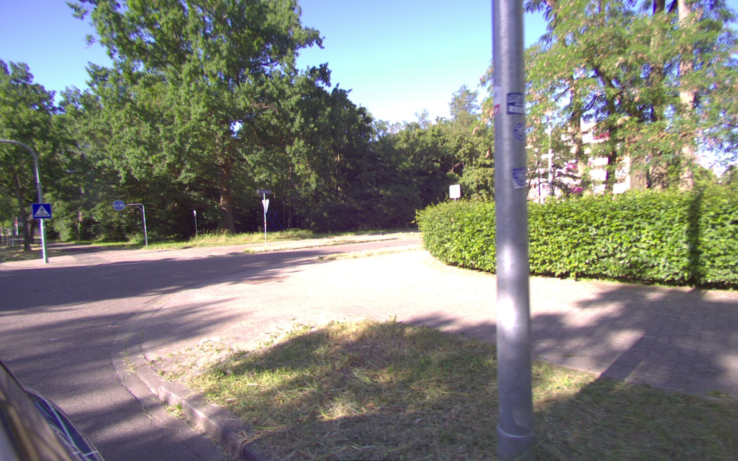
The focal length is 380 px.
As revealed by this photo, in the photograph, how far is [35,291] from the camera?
32.5ft

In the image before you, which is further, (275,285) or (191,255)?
(191,255)

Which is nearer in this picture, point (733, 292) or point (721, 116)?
point (733, 292)

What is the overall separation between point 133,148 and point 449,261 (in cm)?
2054

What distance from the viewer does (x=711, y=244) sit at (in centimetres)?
542

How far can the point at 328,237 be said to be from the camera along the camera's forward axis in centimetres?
3001

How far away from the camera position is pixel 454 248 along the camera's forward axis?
877 centimetres

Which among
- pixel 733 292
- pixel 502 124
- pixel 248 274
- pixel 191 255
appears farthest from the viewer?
pixel 191 255

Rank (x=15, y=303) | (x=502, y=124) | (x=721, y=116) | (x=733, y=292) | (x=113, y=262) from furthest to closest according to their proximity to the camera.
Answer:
(x=113, y=262), (x=721, y=116), (x=15, y=303), (x=733, y=292), (x=502, y=124)

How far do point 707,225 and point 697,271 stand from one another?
71cm

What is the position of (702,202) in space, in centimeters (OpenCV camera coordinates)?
(483, -37, 546)

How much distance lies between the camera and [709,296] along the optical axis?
5268 millimetres

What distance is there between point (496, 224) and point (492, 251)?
0.57 m

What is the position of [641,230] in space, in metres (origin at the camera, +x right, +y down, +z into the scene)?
(4.34, 0.02, 5.98)

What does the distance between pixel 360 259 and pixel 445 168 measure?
37532mm

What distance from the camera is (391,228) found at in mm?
36757

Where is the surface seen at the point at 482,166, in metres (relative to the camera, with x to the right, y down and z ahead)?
(14.79, -7.58, 47.52)

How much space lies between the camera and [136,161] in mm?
22205

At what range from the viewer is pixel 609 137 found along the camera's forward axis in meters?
12.3

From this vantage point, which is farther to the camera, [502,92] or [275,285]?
[275,285]

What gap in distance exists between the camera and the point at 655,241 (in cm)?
597

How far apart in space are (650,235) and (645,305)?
1557 mm

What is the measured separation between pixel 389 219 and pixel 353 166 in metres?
8.47
